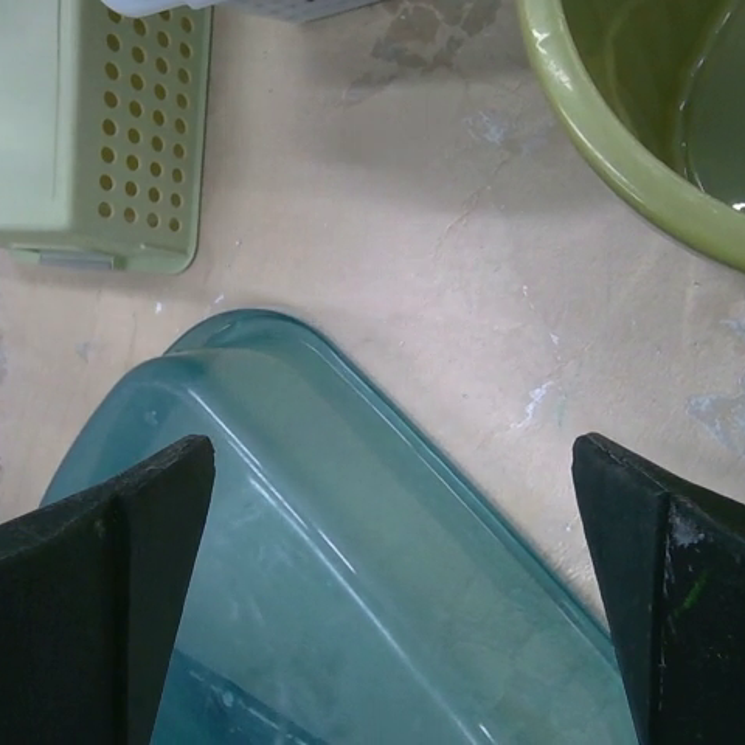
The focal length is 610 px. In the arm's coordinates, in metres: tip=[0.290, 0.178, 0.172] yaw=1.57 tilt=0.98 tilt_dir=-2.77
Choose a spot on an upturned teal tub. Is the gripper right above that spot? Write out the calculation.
Upturned teal tub: at (356, 575)
Going straight down, the gripper lands at: (553, 411)
Gap right in the image ≈ -0.064 m
Gap up in the image ≈ -0.066 m
Image right, in the arm's axes = (cos(yaw), sin(yaw)) = (cos(1.57), sin(1.57)) = (0.001, 1.000)
Image up, in the arm's axes = (-sin(yaw), cos(yaw)) = (-1.000, 0.001)
Move = gap right × image right + gap up × image up = -0.064 × (0.001, 1.000) + (-0.066) × (-1.000, 0.001) = (0.066, -0.064) m
New position = tip + move = (0.290, 0.178) + (0.066, -0.064) = (0.356, 0.114) m
Length of the move = √(0.066² + (-0.064)²) = 0.092 m
Lined up (within 0.02 m)? 0.092 ≥ 0.02, so no
